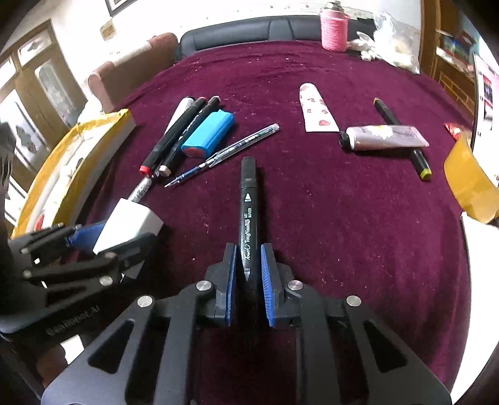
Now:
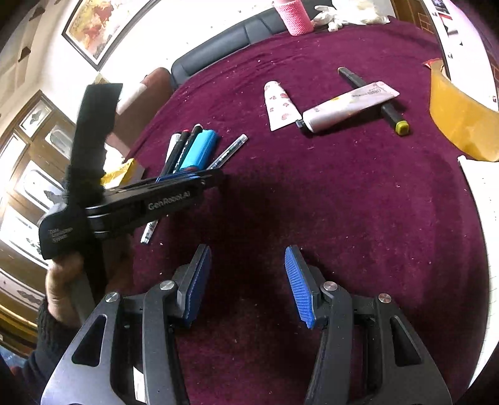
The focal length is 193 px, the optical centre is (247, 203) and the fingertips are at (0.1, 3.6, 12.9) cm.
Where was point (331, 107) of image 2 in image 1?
[375, 134]
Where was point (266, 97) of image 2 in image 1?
[302, 97]
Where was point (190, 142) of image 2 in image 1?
[206, 112]
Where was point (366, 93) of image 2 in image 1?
[403, 133]
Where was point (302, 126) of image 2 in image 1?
[345, 140]
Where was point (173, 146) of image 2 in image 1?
[184, 110]
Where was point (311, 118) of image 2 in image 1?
[356, 136]
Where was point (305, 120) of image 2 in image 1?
[350, 135]
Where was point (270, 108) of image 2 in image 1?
[307, 108]
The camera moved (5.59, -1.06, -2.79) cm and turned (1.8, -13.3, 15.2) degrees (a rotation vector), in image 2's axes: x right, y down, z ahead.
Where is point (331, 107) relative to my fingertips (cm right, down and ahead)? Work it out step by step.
Same point in image 1: (375, 134)
Lens distortion: too large to triangulate
Depth by eye ≈ 14.8 cm
Right of the camera ≈ 7.7 cm
Down from the camera ≈ -8.8 cm
Offset = (right, down, depth) - fingertips = (7.7, -8.8, 14.8) - (0.1, 3.6, 12.9) = (7.6, -12.4, 1.9) cm
Between the fingers? no
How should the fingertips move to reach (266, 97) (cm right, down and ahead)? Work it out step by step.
Same point in image 1: (302, 97)
Lens distortion: significant, but it mostly cancels in the depth
With the camera's turn undone = (302, 97) rotated by (-1.8, 13.3, -15.2) degrees = (320, 79)
Shift in x = 320 - 266 = 54 px
Pixels from centre = 320 - 247 = 73 px
Depth = (focal length × move right - pixels from centre × move ahead) / shift = (193 × 5.59 - 73 × (-2.79)) / 54 = (1078.87 - (-203.67)) / 54 = 1282.54 / 54 = 23.8 cm
Right of the camera ≈ 2.6 cm
Down from the camera ≈ -14.7 cm
Offset = (right, down, depth) - fingertips = (2.6, -14.7, 23.8) - (0.1, 3.6, 12.9) = (2.5, -18.3, 10.9) cm
Between the fingers? no
